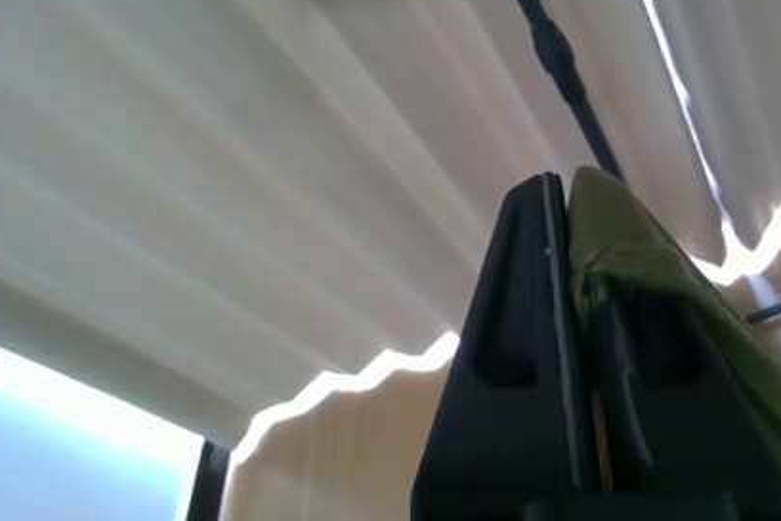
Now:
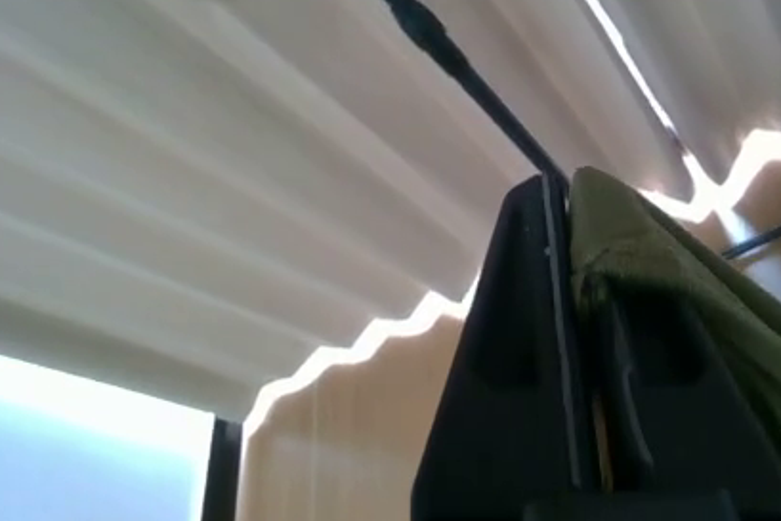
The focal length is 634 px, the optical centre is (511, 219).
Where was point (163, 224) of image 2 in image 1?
[206, 229]
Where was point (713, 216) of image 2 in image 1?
[741, 280]
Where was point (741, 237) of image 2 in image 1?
[766, 303]
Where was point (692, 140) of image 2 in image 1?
[733, 204]
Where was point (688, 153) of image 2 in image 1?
[725, 217]
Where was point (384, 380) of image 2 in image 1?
[388, 414]
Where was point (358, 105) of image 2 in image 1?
[428, 131]
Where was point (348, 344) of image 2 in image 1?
[355, 371]
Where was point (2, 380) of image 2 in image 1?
[0, 376]
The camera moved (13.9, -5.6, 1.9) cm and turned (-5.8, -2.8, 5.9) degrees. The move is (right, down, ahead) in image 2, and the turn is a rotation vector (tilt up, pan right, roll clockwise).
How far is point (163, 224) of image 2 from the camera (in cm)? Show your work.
Match in image 1: (206, 229)
Lens distortion: small
Without the rotation = (206, 229) rotated by (5.8, 2.8, -5.9) degrees = (242, 194)
Parallax in x = 242 − 163 = 79 px
Pixels from centre = 242 − 511 = -269 px
Depth = (focal length × move right − pixels from centre × move ahead) ÷ parallax = (634 × 13.9 − (-269) × 1.9) ÷ 79 = (8812.6 − (-511.1)) ÷ 79 = 9323.7 ÷ 79 = 118.0 cm
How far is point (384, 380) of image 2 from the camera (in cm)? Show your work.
Match in image 1: (388, 414)
Lens distortion: small
Without the rotation = (388, 414) rotated by (5.8, 2.8, -5.9) degrees = (439, 354)
Parallax in x = 439 − 384 = 55 px
Pixels from centre = 439 − 511 = -72 px
Depth = (focal length × move right − pixels from centre × move ahead) ÷ parallax = (634 × 13.9 − (-72) × 1.9) ÷ 55 = (8812.6 − (-136.8)) ÷ 55 = 8949.4 ÷ 55 = 162.7 cm
